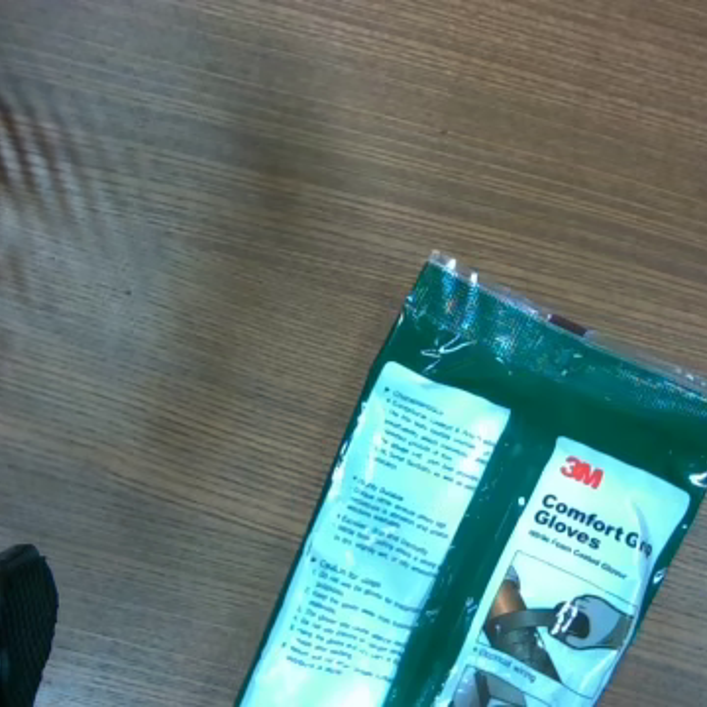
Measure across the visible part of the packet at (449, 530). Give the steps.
True size ≈ 13.2 cm
Edge pixels: (330, 474), (641, 621)
Size in the image = √((641 - 330)² + (621 - 474)²) = 344 px
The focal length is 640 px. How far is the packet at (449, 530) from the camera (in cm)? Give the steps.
Depth = focal length · true size / size in the image = 640 · 13.2 / 344 = 24.6 cm
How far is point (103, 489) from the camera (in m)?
0.248
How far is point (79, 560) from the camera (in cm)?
24.6
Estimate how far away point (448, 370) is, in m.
0.244
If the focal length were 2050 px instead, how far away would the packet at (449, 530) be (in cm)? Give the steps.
Depth = focal length · true size / size in the image = 2050 · 13.2 / 344 = 78.7 cm
